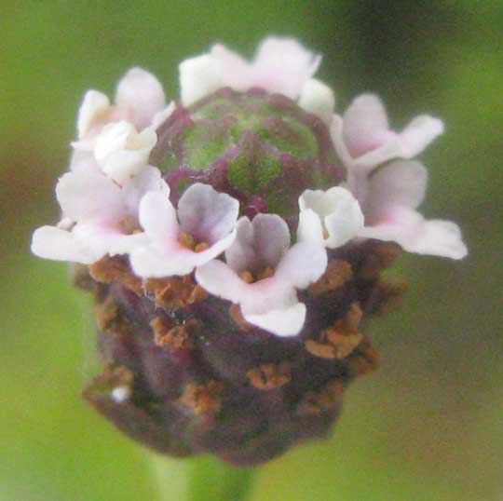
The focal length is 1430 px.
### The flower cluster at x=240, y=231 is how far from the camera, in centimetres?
3.4cm

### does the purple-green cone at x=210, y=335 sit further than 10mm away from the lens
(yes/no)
yes

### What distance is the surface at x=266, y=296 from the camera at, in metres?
0.033m

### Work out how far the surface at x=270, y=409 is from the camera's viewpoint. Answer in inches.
1.4in

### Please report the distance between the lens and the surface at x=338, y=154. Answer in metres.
0.036m

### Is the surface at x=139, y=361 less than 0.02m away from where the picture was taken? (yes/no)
no

